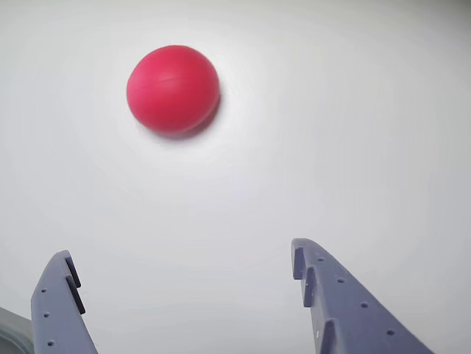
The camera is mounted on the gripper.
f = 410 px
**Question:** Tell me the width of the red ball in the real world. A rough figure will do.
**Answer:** About 6 cm.

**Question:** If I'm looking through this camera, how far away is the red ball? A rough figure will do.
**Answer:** About 22 cm.

